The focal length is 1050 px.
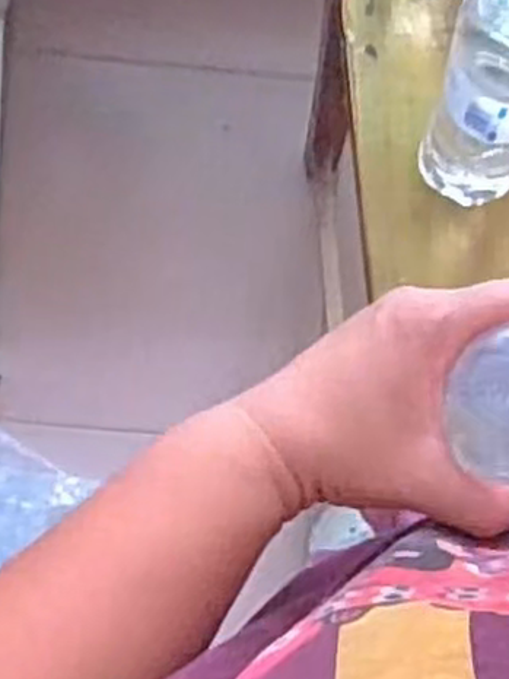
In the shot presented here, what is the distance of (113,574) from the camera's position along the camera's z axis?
36.3 cm

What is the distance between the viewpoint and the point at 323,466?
385mm

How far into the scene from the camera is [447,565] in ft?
1.15

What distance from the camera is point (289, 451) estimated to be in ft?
1.26

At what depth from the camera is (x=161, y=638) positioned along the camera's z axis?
0.37 m

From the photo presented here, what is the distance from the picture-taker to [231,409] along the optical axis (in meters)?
0.40

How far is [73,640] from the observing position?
0.35 metres

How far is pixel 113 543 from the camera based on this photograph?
0.37 metres

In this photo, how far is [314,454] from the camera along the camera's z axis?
38.5 cm
